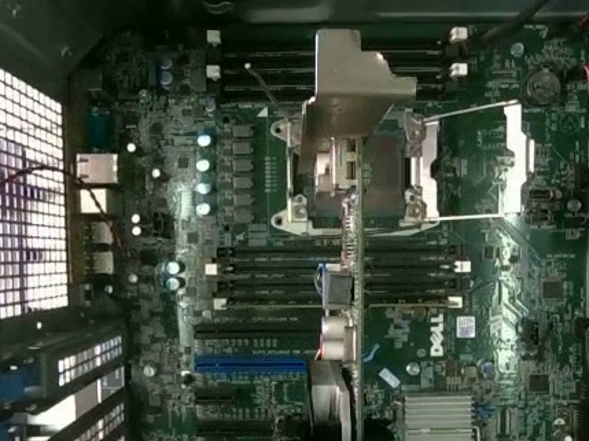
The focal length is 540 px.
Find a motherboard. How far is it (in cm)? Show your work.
Pixel: (468, 172)
Endpoints: (117, 261), (586, 256)
Apparent size = √((586 - 117)² + (261 - 256)²) = 469 px
Actual size ≈ 28.8 cm
Depth = focal length · actual size / apparent size = 540 · 28.8 / 469 = 33.2 cm
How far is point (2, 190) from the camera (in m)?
0.235
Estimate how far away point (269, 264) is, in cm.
33.2
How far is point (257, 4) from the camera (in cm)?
31.1
